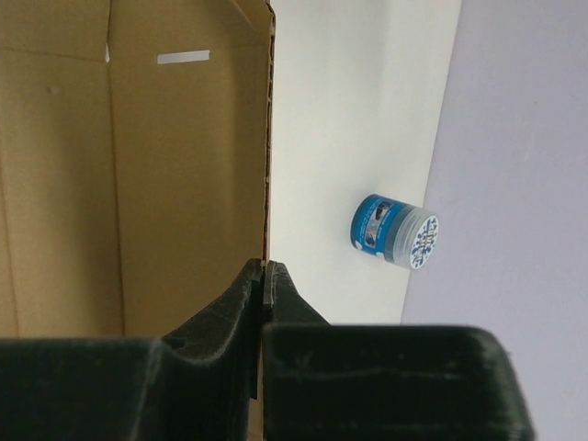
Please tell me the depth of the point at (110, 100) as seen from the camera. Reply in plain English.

In camera coordinates, the point at (110, 100) has a depth of 20.3 centimetres.

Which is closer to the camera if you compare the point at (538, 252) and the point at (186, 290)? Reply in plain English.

Between the point at (186, 290) and the point at (538, 252), the nearer to the camera turns out to be the point at (186, 290).

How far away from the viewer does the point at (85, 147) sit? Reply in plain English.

The camera sees the point at (85, 147) at a depth of 20.2 centimetres.

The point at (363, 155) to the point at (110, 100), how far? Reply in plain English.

The vector from the point at (363, 155) to the point at (110, 100) has a length of 25.8 centimetres.

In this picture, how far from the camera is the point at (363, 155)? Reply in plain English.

The point at (363, 155) has a depth from the camera of 40.1 centimetres.

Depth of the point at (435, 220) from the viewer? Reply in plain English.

From the lens, the point at (435, 220) is about 40.9 centimetres away.

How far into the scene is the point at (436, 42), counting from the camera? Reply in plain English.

From the lens, the point at (436, 42) is about 44.0 centimetres away.

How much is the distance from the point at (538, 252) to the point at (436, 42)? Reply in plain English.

The straight-line distance between the point at (538, 252) and the point at (436, 42) is 26.8 centimetres.

